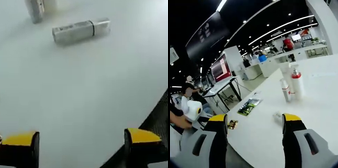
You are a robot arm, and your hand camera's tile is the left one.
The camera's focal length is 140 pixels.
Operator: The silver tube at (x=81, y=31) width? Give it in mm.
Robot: 39 millimeters
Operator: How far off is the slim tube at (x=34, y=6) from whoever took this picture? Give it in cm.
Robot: It's about 31.3 centimeters away.
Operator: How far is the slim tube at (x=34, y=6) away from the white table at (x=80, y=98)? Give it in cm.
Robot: About 24.5 centimeters.
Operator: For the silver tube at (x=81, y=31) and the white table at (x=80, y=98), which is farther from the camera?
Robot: The silver tube is more distant.
